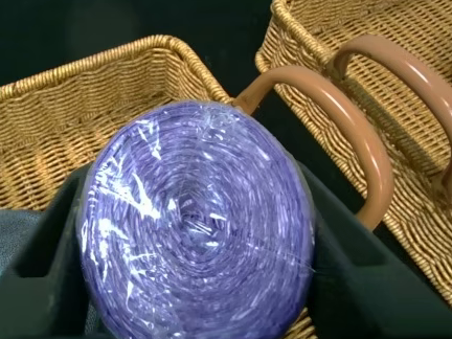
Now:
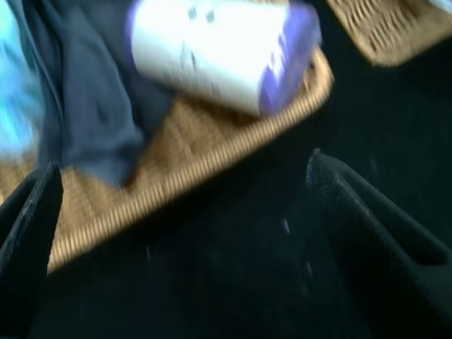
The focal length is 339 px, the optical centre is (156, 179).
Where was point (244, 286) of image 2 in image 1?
out of view
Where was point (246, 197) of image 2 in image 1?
out of view
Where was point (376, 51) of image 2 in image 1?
out of view
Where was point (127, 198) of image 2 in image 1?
out of view
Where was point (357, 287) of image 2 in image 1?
on the gripper
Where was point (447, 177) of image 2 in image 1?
out of view
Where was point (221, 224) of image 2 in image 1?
out of view
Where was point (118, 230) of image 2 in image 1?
out of view
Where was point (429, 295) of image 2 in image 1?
on the gripper
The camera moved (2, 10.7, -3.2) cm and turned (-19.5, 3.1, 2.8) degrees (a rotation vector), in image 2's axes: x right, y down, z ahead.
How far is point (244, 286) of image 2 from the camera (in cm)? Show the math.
In image 1: out of view, so can't triangulate
Depth by eye ≈ 26.3 cm
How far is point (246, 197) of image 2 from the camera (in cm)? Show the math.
In image 1: out of view, so can't triangulate
Depth by eye ≈ 27.5 cm
